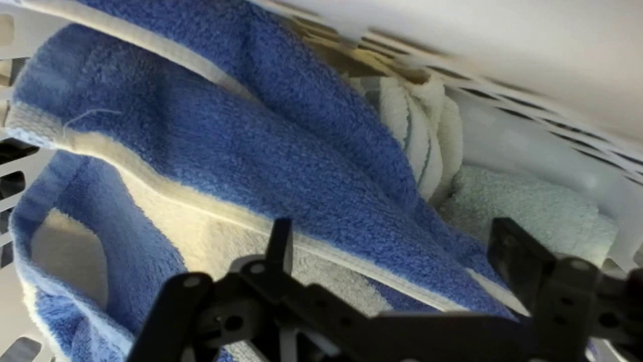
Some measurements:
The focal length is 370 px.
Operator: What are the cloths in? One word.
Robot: Basket
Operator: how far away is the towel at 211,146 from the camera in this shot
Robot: 6.2 inches.
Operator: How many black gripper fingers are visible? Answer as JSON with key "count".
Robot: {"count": 2}
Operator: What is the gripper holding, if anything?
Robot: Nothing; its jaws are open
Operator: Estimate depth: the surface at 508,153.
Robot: 10.7 inches.
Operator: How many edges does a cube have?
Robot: Twelve edges
